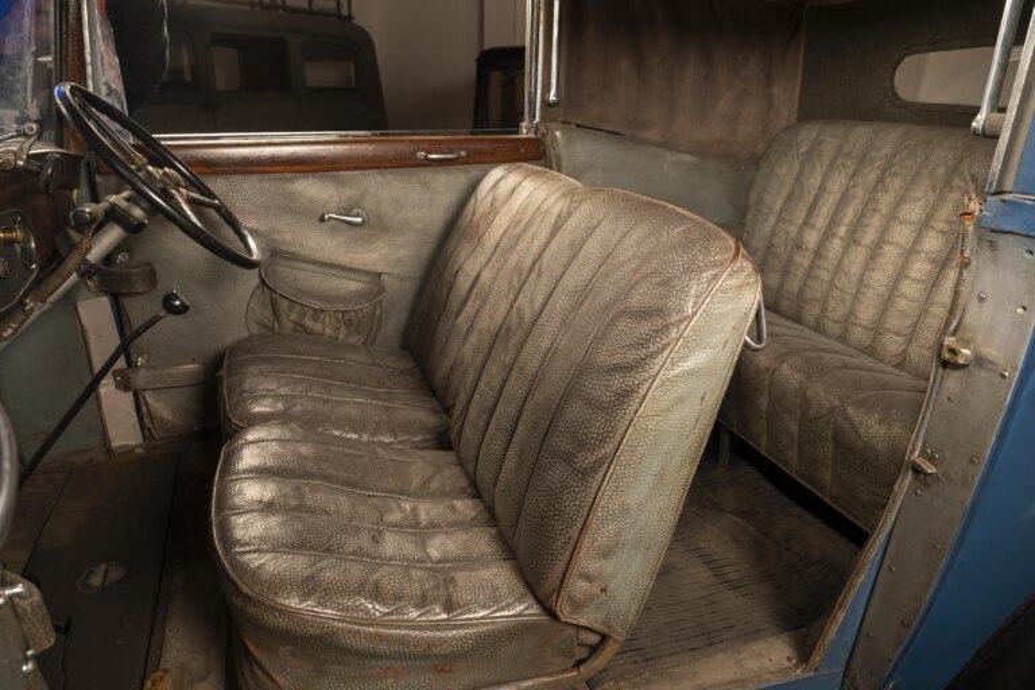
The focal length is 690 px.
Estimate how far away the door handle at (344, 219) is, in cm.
169.2
